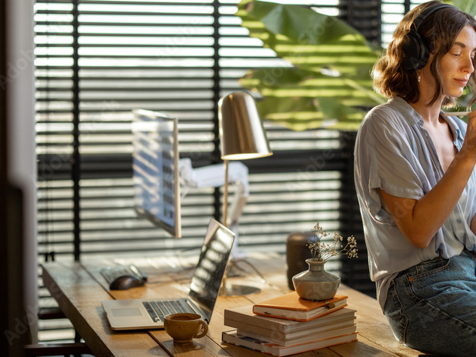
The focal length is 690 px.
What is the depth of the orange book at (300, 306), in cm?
171.7
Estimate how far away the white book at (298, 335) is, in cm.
170.4
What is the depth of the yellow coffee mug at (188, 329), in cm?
172.5
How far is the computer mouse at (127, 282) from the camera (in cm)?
245.7
